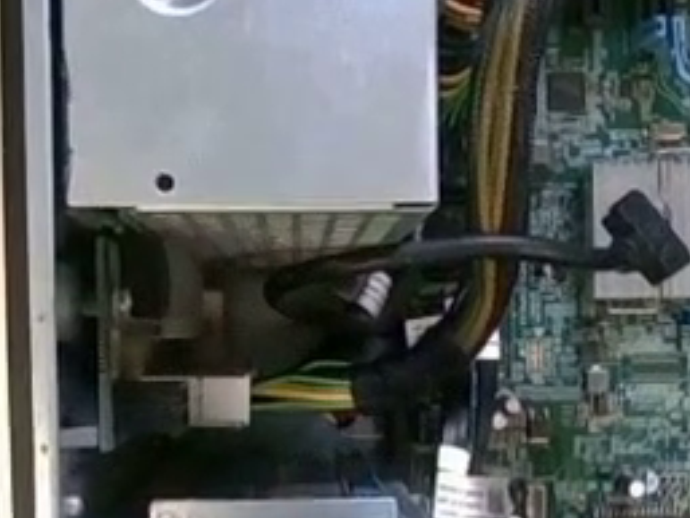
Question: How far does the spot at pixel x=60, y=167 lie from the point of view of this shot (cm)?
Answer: ~17.9 cm.

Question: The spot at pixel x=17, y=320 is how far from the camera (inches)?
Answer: ~6.8 in.

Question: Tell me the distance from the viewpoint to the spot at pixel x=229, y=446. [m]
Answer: ~0.239 m.

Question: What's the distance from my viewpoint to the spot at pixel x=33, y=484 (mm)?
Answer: ~171 mm.

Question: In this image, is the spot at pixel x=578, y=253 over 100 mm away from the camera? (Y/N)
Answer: Y.

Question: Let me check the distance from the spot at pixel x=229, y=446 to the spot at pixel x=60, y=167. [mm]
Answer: ~86 mm.

